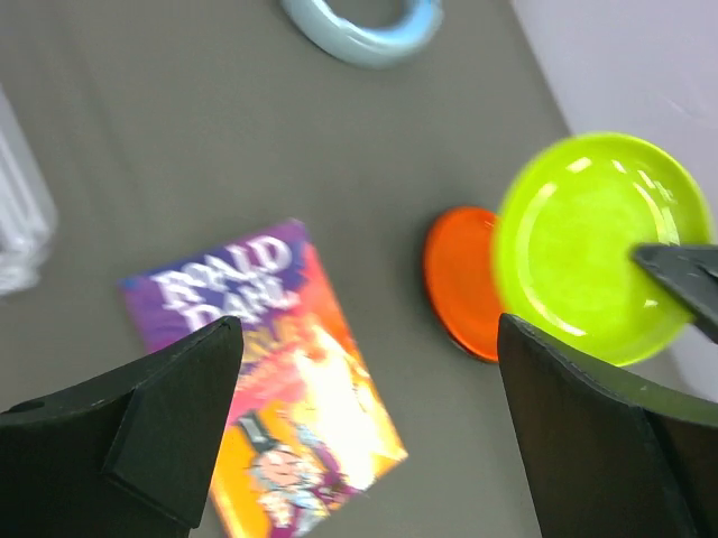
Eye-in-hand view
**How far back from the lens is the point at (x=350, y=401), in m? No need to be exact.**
The estimated depth of the point at (x=350, y=401) from the camera is 0.32 m.

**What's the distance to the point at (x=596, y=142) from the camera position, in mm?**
The distance from the camera to the point at (x=596, y=142) is 274 mm.

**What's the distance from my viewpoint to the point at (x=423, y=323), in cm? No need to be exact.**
Looking through the camera, the point at (x=423, y=323) is about 40 cm away.

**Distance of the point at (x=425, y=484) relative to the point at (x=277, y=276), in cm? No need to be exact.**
The estimated distance from the point at (x=425, y=484) to the point at (x=277, y=276) is 20 cm.

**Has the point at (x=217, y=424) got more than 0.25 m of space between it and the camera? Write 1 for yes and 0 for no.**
0

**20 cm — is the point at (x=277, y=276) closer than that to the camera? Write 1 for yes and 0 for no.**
0

